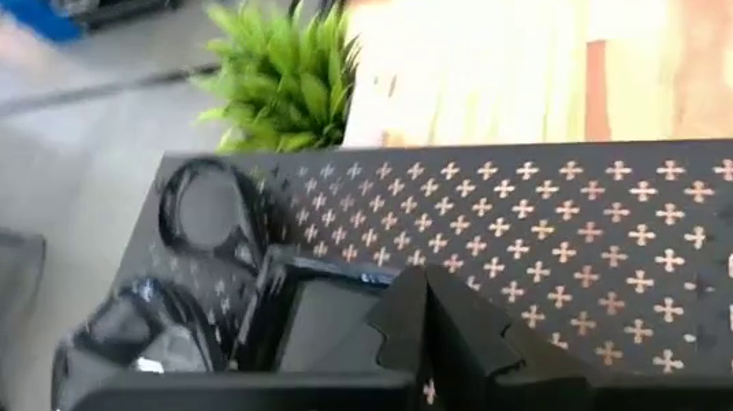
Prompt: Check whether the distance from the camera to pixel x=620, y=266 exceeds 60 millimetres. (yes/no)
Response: yes

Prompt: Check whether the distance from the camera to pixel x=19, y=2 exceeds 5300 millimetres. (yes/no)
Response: no

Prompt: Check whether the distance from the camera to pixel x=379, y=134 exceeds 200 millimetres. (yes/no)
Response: yes

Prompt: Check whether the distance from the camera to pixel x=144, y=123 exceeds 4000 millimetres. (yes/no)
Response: no

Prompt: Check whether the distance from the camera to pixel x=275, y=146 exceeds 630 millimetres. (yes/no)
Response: no

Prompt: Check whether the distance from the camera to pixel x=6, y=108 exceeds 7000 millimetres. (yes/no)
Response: no

